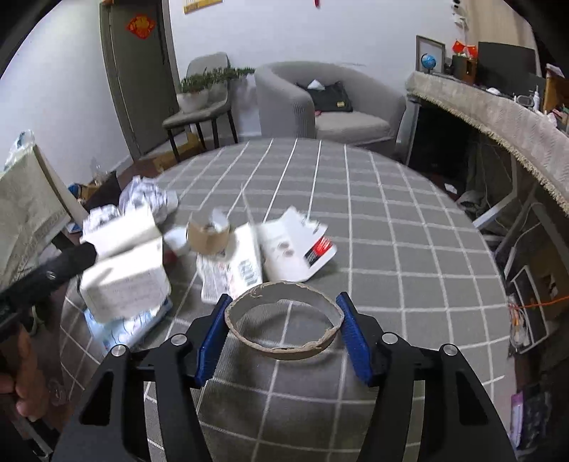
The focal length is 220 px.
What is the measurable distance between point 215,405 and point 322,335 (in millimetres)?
83

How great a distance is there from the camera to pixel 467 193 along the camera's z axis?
39.11 inches

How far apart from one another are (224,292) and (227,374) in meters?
0.06

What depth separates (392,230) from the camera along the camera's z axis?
7.50 inches

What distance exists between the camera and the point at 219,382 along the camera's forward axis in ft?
0.36

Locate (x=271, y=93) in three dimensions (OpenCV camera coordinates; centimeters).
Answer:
(-5.4, -63.7, 79.5)

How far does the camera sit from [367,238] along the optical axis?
0.19 meters

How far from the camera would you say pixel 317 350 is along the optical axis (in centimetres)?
9.3

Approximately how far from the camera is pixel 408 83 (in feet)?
3.42

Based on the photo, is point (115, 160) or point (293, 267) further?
point (115, 160)

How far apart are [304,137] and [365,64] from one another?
93.9 centimetres

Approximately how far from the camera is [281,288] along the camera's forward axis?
129 mm

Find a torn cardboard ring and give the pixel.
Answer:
[285, 320]

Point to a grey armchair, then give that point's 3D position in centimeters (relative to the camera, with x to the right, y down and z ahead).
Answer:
(341, 107), at (33.4, -76.7, 106.5)

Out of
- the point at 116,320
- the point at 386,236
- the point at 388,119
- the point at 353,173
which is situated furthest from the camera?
the point at 388,119

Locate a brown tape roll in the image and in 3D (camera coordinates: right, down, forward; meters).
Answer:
[208,236], at (-0.057, -0.002, 0.158)

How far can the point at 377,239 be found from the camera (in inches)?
7.25

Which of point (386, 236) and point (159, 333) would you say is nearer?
point (159, 333)

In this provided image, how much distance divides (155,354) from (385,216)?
0.710 ft

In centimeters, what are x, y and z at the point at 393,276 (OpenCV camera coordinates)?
(8.6, 2.9, 15.6)

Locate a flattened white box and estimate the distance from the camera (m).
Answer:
[295, 252], 0.174 m
